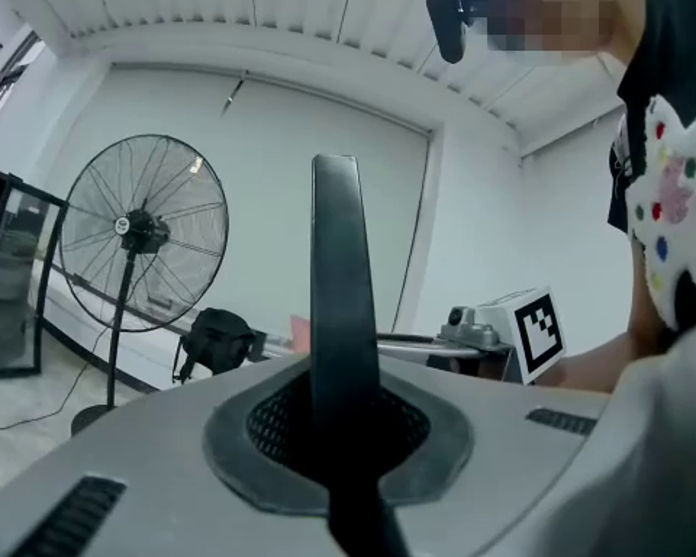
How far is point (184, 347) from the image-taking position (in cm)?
111.1

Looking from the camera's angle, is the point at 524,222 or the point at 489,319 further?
the point at 524,222

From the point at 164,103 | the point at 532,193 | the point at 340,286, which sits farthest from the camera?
the point at 532,193

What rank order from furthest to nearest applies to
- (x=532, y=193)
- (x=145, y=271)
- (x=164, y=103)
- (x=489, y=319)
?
(x=532, y=193)
(x=164, y=103)
(x=145, y=271)
(x=489, y=319)

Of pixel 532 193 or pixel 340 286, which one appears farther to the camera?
pixel 532 193

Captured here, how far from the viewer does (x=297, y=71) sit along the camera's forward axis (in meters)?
1.28

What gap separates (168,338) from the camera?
1.22 meters

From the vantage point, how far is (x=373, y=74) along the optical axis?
4.293ft

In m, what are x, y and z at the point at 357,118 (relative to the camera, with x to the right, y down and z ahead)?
(0.098, -1.338, 1.540)

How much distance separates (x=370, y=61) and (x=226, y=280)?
6.792ft

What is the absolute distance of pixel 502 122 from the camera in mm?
1615

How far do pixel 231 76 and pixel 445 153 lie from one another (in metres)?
2.00

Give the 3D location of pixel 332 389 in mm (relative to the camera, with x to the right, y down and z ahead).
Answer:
(-5, 41, 78)

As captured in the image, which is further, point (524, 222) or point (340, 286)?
point (524, 222)

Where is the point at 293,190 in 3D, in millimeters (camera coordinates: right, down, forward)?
(-386, -621, 1438)

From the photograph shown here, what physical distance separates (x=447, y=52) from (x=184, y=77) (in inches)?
95.26

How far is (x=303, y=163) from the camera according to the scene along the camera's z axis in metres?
1.45

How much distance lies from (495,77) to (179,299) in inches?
100.09

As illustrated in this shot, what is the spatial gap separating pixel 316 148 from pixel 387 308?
1.32 metres

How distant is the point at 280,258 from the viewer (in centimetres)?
143.5

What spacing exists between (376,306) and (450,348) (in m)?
1.45

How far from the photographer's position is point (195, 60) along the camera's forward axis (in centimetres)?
109.5

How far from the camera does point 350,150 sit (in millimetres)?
1529
